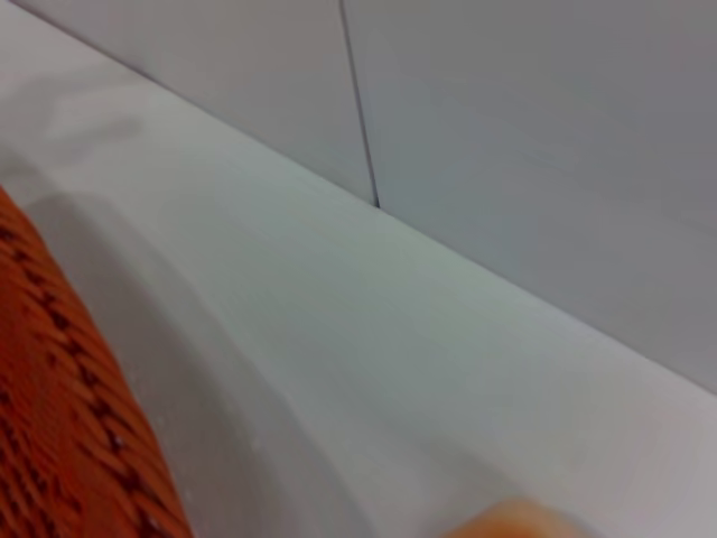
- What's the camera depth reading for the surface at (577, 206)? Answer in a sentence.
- From where the picture was taken, the surface at (577, 206) is about 22.0 cm away.
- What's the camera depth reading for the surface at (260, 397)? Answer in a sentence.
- From where the picture was taken, the surface at (260, 397) is about 26.7 cm away.
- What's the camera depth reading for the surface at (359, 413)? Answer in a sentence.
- From where the picture was taken, the surface at (359, 413) is about 25.6 cm away.
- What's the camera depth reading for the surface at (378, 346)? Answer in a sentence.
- From where the picture was taken, the surface at (378, 346) is about 27.3 cm away.
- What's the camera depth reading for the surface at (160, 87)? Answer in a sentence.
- From where the picture was taken, the surface at (160, 87) is about 40.4 cm away.
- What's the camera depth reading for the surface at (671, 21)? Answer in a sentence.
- From where the picture was taken, the surface at (671, 21) is about 15.6 cm away.
